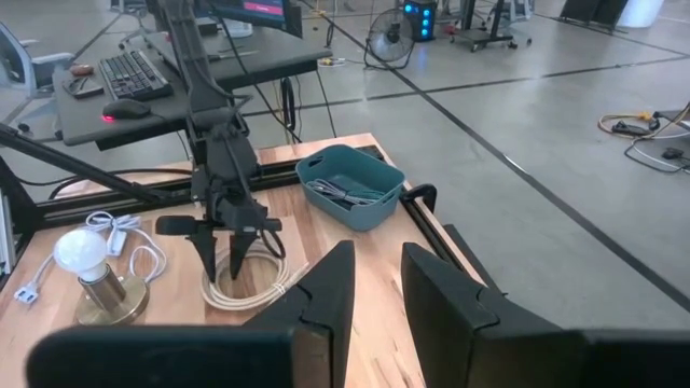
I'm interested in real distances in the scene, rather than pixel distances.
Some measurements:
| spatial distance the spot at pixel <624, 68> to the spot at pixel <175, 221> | 5.25 m |
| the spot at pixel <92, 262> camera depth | 0.47 m |
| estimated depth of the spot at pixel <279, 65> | 1.07 m |
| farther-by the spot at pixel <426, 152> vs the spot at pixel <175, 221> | 2.17 m |
